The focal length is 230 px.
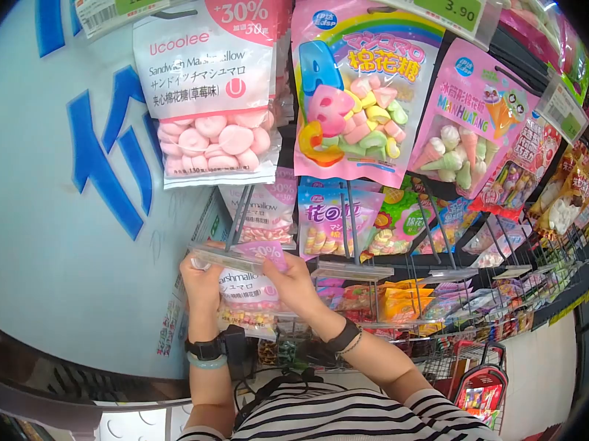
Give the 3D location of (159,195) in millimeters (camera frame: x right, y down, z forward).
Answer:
(-180, -34, 263)

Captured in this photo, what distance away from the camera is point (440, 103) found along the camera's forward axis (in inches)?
8.37

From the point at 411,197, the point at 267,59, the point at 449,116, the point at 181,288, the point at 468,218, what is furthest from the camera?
the point at 468,218

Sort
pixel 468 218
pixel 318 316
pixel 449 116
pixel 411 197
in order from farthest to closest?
pixel 468 218 > pixel 411 197 > pixel 318 316 > pixel 449 116

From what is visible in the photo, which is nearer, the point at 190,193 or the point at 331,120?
the point at 331,120

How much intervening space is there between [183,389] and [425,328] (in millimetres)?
925

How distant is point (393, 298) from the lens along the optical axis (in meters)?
0.564

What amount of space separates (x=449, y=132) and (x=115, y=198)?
1.329 feet

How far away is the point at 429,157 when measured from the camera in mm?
269

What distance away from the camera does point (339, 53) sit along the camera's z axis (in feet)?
0.582

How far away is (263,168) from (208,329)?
10.24 inches

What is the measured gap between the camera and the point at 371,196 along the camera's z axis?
0.391m

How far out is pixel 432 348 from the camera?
0.955 metres

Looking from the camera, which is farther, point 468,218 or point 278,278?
point 468,218

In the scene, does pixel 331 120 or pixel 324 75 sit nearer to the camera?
pixel 324 75

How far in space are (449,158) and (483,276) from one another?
1.933 ft

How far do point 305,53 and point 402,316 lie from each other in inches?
27.03

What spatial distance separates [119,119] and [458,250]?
33.16 inches

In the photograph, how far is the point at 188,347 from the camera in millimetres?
299

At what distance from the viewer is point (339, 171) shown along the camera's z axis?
0.289 metres

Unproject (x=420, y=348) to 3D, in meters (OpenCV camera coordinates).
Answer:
(0.673, 0.674, 0.922)

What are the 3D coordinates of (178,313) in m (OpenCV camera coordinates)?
(-0.195, 0.158, 0.326)

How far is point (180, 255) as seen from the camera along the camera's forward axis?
1.086ft
